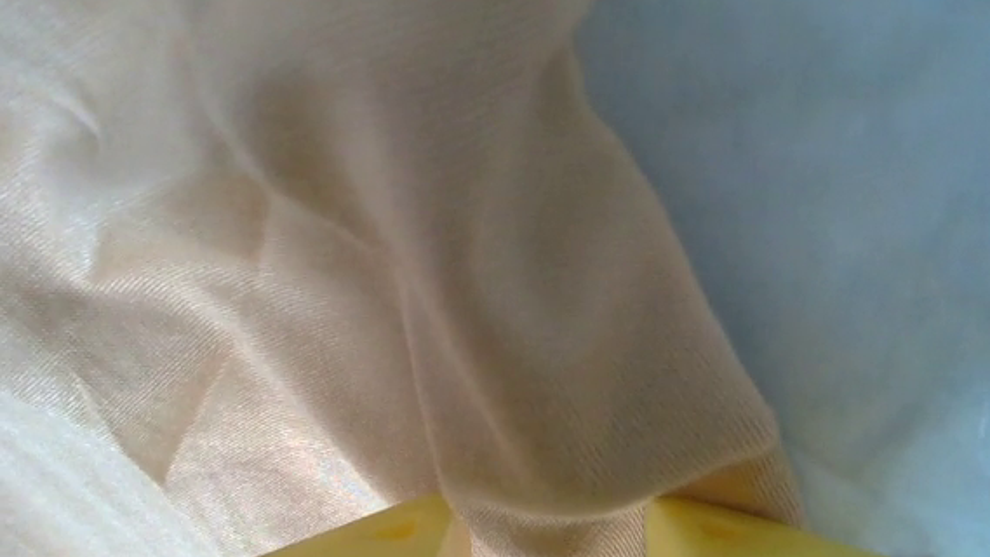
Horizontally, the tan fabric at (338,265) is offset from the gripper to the left.
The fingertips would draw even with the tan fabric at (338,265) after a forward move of 1 centimetre.
